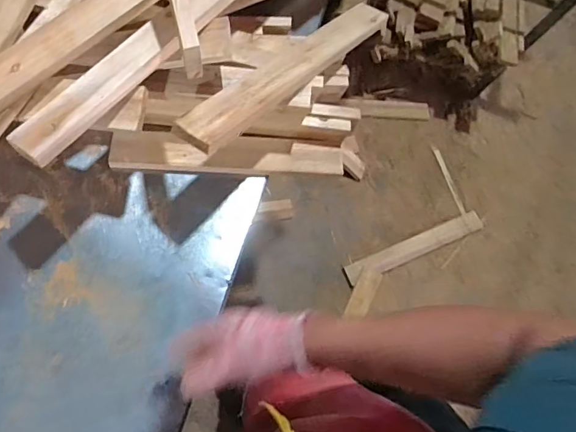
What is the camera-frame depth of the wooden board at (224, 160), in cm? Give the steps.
Opposite edges: (108, 150), (342, 159)
Actual size across the line of sight ~ 38.7 cm
Size in pixels = sqrt((342 - 108)**2 + (159 - 150)**2) = 234 px
Focal length ~ 450 px
Depth = focal length * actual size / size in pixels = 450 * 38.7 / 234 = 74.4 cm
